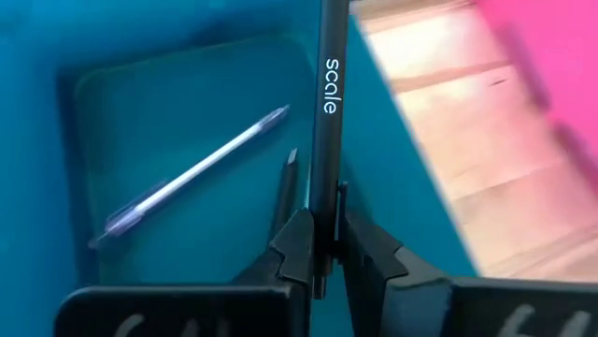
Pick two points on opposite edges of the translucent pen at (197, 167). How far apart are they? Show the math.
Physical size ≈ 15.0 cm
Edge pixels: (89, 245), (284, 106)
Size in the image = √((284 - 89)² + (245 - 106)²) = 239 px
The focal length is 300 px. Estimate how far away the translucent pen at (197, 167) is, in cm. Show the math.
Distance = focal length × physical size / size in the image = 300 × 15.0 / 239 = 18.8 cm
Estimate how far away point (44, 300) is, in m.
0.14
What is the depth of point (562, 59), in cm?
26.0
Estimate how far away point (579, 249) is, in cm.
20.9
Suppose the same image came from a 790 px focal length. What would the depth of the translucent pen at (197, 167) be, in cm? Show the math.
Distance = focal length × physical size / size in the image = 790 × 15.0 / 239 = 49.6 cm
